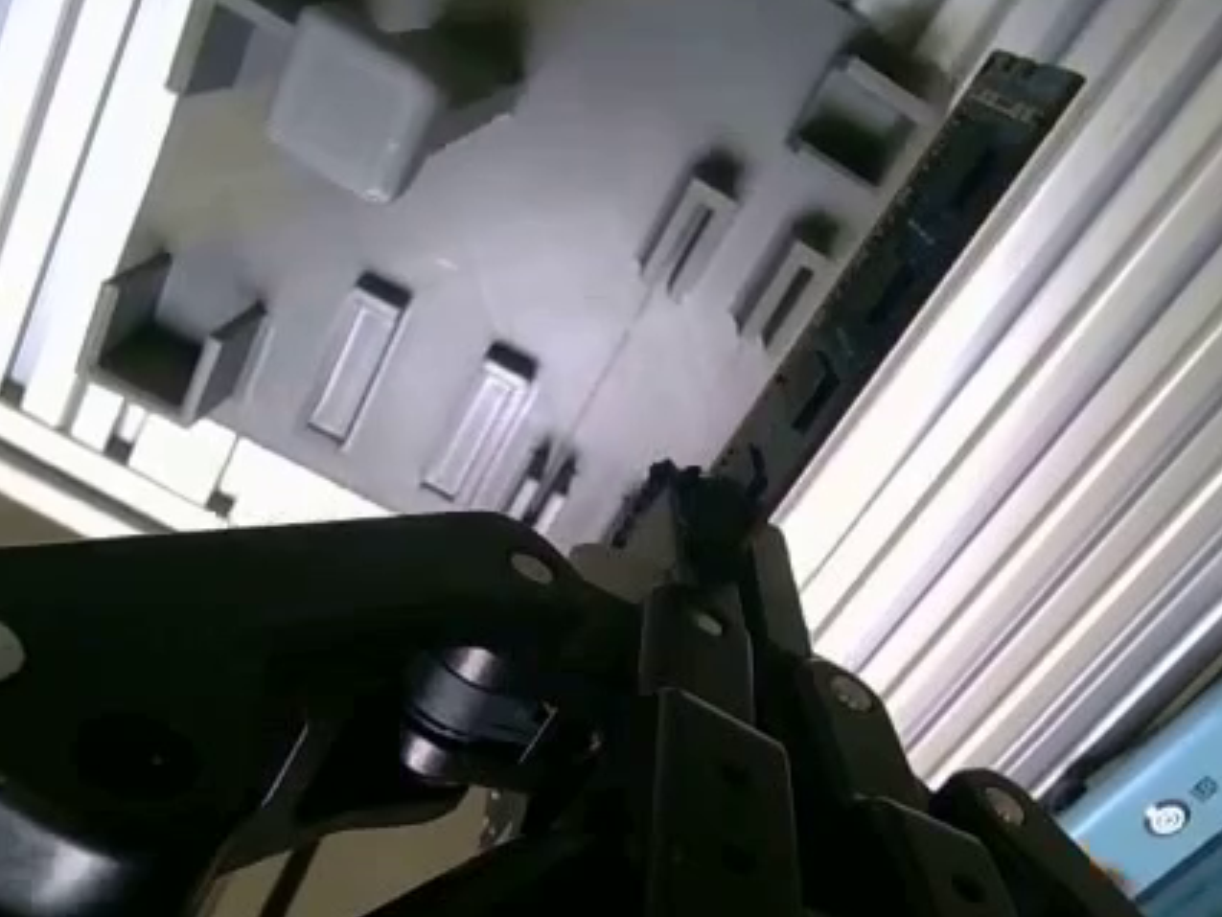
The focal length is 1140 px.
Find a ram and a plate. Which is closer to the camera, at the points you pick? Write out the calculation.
Ram: at (915, 222), depth ~ 14.3 cm
Plate: at (530, 173), depth ~ 35.4 cm
Depths: 14.3 < 35.4
Answer: ram
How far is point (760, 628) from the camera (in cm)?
13.4
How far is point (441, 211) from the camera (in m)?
0.360
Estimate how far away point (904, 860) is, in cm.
9.1
